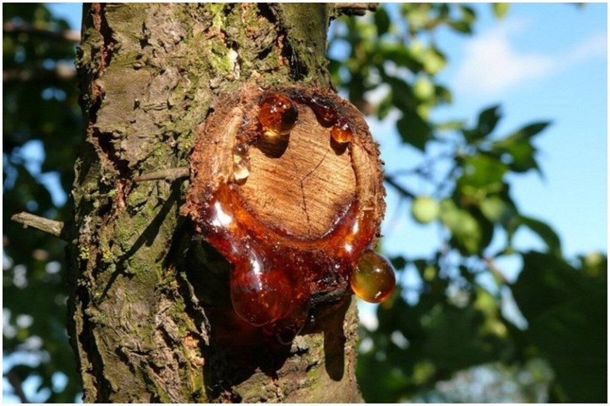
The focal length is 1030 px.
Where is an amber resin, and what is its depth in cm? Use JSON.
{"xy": [277, 250], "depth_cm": 29.4}
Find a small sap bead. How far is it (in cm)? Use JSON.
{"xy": [259, 293], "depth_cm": 28.0}
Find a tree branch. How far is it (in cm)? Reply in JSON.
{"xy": [40, 224], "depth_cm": 33.3}
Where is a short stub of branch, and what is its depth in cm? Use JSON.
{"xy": [286, 198], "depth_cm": 30.3}
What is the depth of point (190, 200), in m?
0.287
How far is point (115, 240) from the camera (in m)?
0.301
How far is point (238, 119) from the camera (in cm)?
29.9
